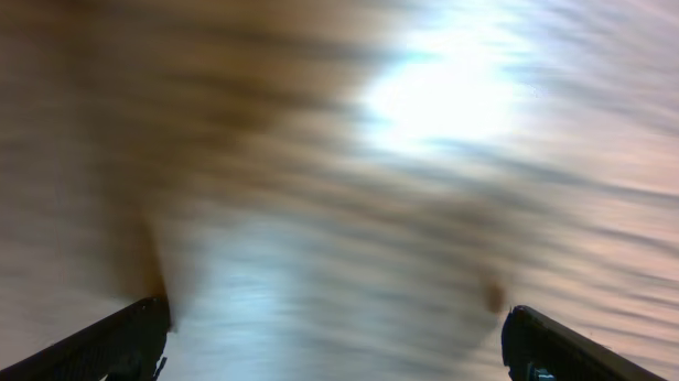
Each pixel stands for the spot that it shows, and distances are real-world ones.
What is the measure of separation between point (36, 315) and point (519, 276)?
132 mm

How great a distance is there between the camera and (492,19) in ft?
0.245

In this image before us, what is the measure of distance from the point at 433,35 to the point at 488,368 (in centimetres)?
9.8

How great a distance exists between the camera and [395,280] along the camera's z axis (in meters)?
0.097

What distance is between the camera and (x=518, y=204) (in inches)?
3.56

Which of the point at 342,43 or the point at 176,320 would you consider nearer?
the point at 342,43

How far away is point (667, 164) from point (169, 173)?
4.77 inches

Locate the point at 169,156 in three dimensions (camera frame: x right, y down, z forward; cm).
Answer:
(-3.9, -0.8, 8.2)

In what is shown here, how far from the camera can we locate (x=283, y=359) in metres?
0.105

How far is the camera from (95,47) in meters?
0.073

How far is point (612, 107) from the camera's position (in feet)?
0.271

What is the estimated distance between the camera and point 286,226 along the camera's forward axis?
9.0 cm

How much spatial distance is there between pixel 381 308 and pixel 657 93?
3.33 inches

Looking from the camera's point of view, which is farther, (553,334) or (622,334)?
(622,334)

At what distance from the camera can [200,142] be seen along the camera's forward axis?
81 millimetres

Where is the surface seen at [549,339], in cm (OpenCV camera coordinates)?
(4.5, 3.2, 7.6)

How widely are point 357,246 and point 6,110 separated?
0.085 meters

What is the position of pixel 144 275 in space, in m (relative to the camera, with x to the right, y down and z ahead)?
(-0.051, 0.022, 0.093)

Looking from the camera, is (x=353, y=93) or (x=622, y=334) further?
(x=622, y=334)

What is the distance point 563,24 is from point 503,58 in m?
0.014

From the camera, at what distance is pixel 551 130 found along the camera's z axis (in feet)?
0.275
